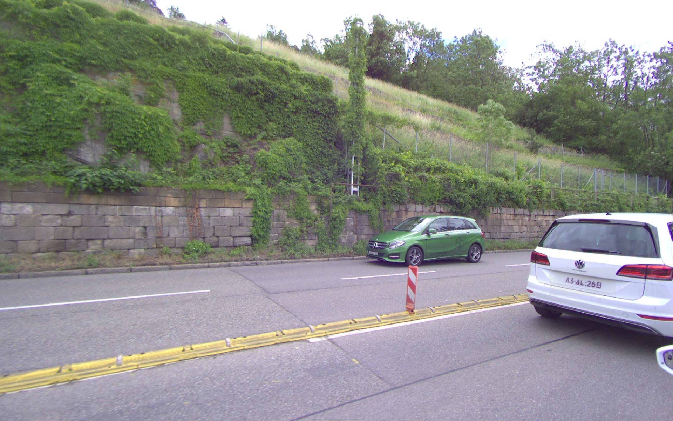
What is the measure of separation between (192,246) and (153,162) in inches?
113

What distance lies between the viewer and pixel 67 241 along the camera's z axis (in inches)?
341

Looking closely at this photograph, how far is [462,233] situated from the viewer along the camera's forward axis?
11.5 metres

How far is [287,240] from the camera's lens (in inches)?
455

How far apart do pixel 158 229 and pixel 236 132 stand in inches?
187

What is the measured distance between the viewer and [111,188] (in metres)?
9.21

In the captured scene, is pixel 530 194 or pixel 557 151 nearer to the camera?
pixel 530 194

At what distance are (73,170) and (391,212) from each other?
10127mm

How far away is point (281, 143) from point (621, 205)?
23.4m

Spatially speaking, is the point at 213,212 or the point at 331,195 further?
the point at 331,195

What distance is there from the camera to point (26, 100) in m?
9.40

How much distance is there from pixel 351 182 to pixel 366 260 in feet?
12.0

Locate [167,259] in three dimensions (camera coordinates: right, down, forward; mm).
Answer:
(-4637, 1199, 9343)

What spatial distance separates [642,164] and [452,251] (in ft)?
115

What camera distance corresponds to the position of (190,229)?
10071 mm

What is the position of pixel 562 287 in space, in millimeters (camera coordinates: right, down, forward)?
(2553, 819, 3948)

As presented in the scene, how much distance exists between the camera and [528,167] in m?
20.9

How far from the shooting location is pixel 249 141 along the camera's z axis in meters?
12.6

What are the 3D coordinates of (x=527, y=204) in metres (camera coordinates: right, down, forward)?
(9.88, -0.46, 18.08)

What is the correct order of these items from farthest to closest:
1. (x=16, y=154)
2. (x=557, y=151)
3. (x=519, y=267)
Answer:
(x=557, y=151) > (x=16, y=154) > (x=519, y=267)

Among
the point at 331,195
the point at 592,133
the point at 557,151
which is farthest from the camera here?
the point at 592,133

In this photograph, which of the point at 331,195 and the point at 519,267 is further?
the point at 331,195

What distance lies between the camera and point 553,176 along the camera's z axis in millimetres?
25238
